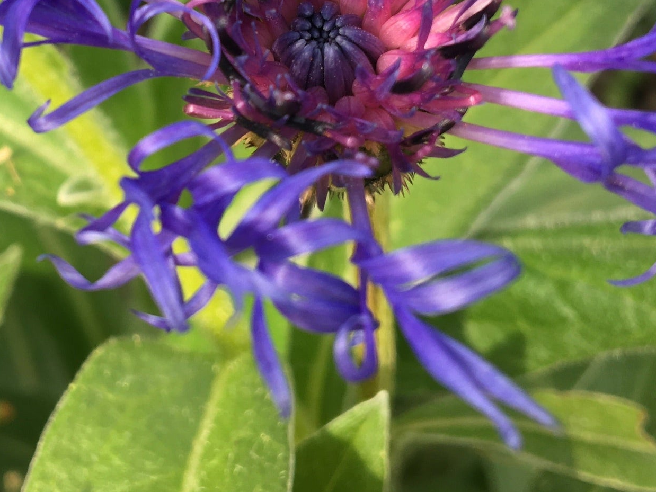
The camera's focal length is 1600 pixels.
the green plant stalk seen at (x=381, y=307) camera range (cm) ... 11.4
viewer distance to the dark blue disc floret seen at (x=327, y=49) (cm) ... 10.8
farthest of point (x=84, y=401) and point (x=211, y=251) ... point (x=84, y=401)
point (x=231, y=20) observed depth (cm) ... 10.9
